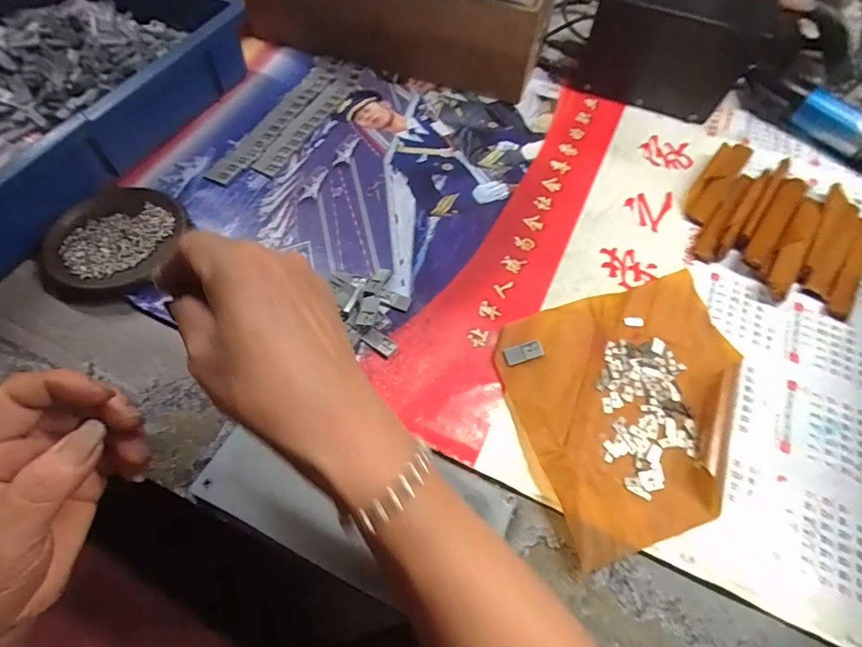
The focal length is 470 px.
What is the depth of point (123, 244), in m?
0.398
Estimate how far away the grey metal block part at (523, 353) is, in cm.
36.2
